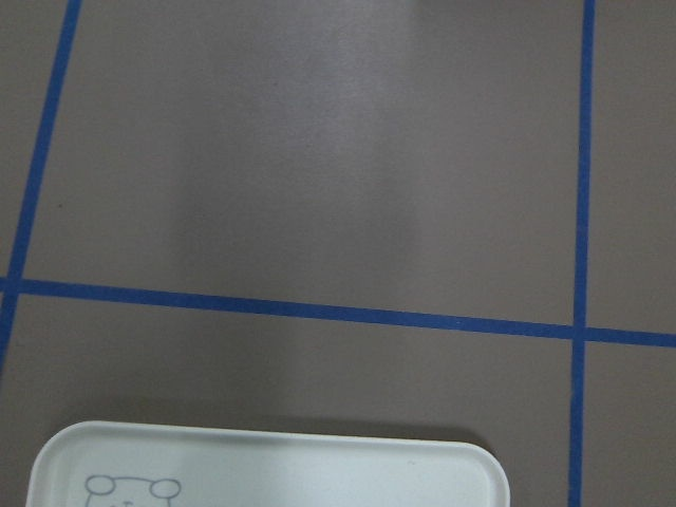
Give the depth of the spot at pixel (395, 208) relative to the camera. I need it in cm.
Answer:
36.2 cm
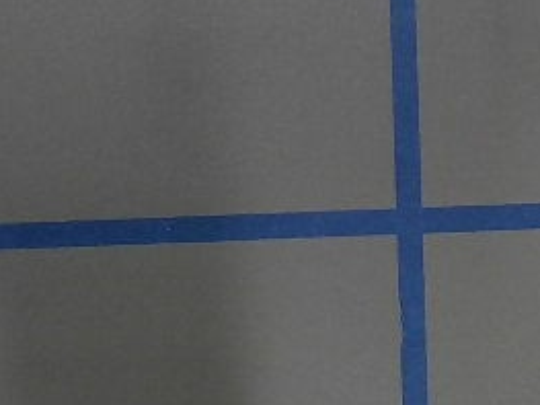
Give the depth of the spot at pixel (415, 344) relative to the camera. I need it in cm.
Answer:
36.1 cm
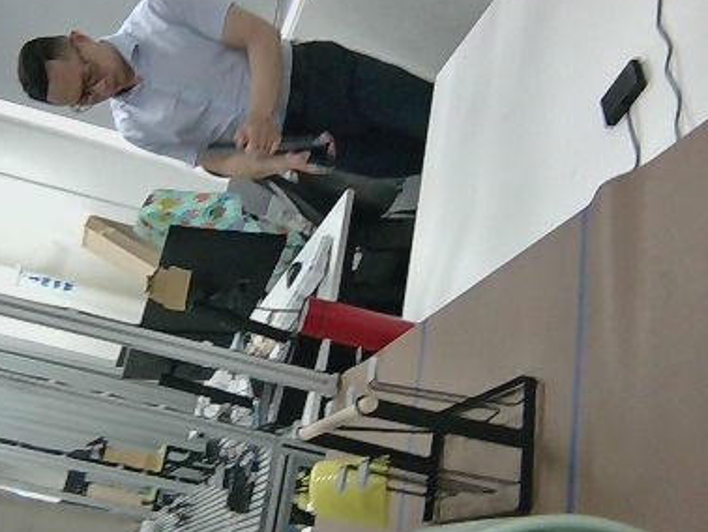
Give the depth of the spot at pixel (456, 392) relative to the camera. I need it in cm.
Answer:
108.0 cm
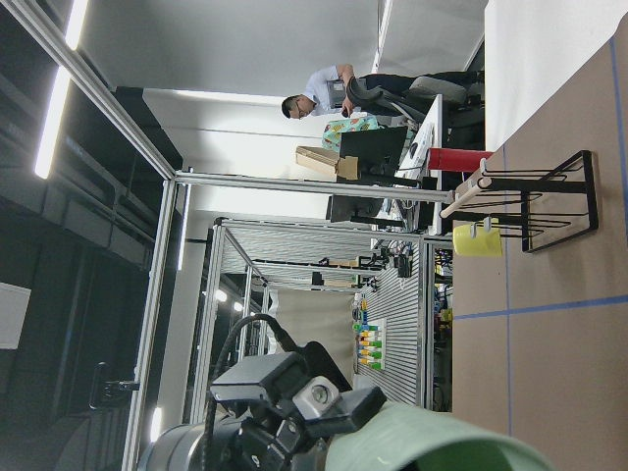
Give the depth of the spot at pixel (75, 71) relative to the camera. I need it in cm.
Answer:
84.1 cm
